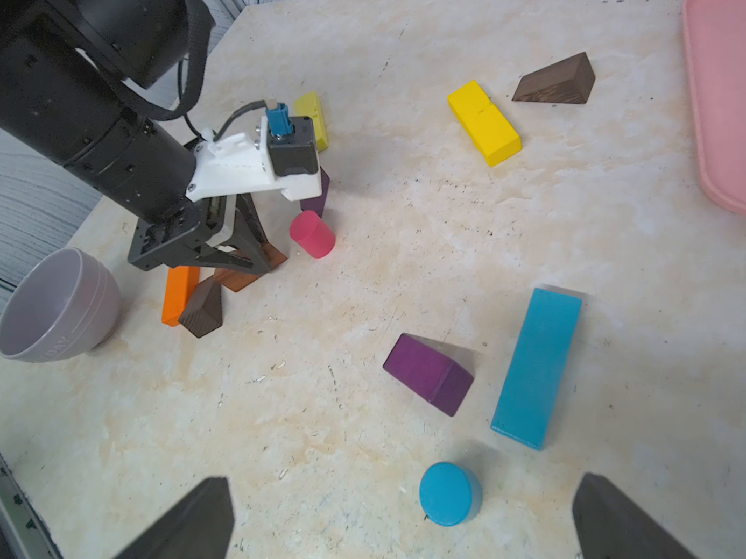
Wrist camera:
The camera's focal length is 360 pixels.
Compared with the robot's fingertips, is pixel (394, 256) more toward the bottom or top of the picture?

top

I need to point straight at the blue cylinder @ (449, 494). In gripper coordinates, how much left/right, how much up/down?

right 2.2 centimeters, down 9.4 centimeters

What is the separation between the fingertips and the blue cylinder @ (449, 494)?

around 11.5 centimeters

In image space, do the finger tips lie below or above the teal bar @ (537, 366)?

below

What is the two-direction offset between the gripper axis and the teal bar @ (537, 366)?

right 7.8 centimeters, down 5.5 centimeters

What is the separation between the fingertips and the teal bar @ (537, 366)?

around 14.7 centimeters

